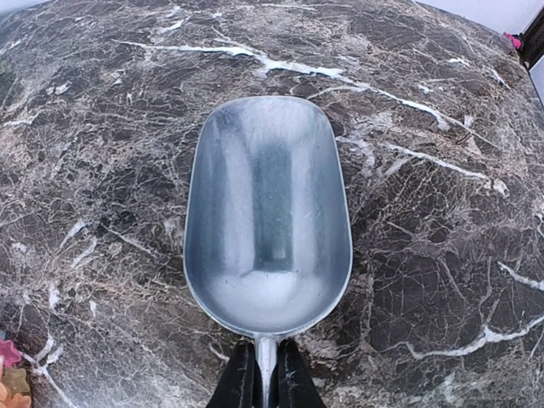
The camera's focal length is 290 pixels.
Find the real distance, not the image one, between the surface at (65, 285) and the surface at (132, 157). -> Approximately 0.088 m
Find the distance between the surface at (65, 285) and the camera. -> Approximately 0.140 m
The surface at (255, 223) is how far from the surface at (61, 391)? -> Approximately 0.154 m
